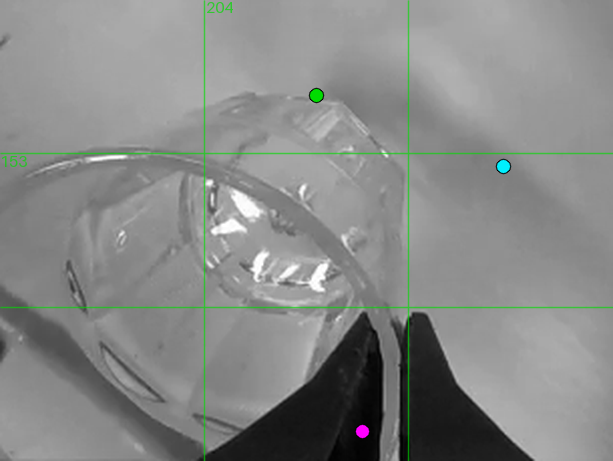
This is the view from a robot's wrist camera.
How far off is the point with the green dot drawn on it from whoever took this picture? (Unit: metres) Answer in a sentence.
It's roughly 0.268 meters from the lens.
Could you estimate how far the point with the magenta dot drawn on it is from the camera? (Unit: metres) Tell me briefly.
Looks like 0.089 meters.
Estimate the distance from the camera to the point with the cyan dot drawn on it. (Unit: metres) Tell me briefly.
Around 0.254 meters.
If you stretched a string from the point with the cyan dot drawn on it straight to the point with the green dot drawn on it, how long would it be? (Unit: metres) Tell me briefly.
0.067 meters or so.
